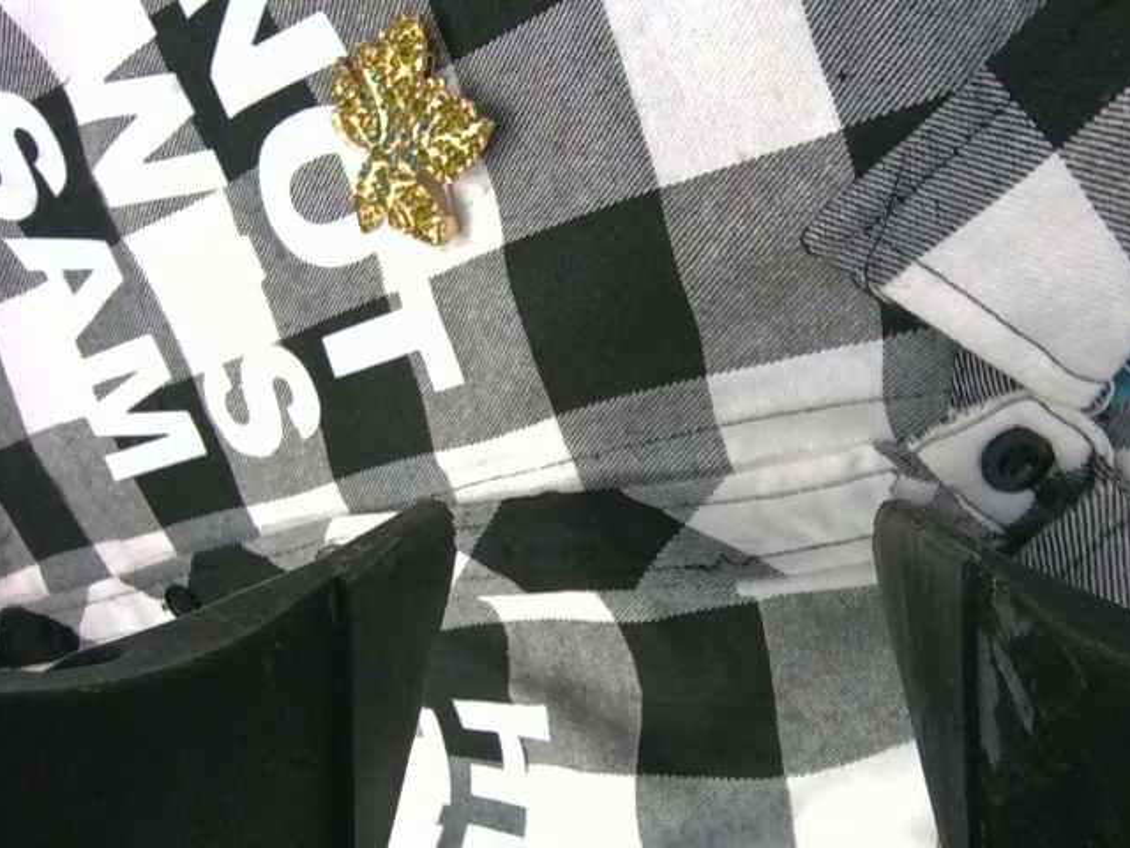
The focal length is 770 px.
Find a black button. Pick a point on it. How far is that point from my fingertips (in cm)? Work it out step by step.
Where the fingertips would meet: at (663, 515), depth: about 15.0 cm
Black button: at (1017, 458), depth: about 13.6 cm
Ahead = object depth - fingertip depth = 13.6 - 15.0 = -1.4 cm
Right of the fingertips: about 6.3 cm
Down from the fingertips: about -1.1 cm
Total distance = sqrt(ahead^2 + right^2 + down^2) = sqrt((-1.4)^2 + 6.3^2 + (-1.1)^2) = 6.5 cm
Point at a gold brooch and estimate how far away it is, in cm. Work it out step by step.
Location: (421, 131)
Edges: (345, 59), (455, 215)
Size in pixels = sqrt((455 - 345)^2 + (215 - 59)^2) = 191 px
Real size: about 3.9 cm
Depth = focal length * real size / size in pixels = 770 * 3.9 / 191 = 15.7 cm
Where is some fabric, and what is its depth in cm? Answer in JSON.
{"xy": [218, 375], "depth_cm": 19.9}
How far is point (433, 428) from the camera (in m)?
0.182
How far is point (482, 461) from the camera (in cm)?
18.0
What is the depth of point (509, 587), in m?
0.188
